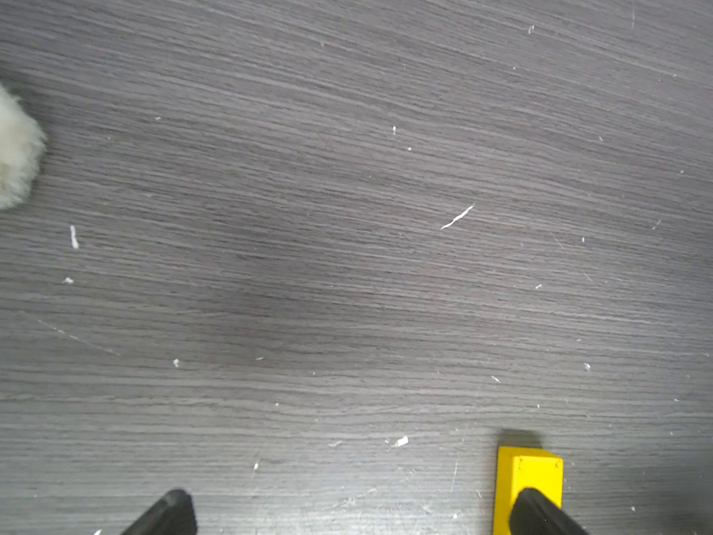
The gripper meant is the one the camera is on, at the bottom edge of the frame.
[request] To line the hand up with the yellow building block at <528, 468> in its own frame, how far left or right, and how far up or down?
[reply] right by 0.093 meters / down by 0.060 meters
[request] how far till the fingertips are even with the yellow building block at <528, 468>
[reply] around 0.065 meters
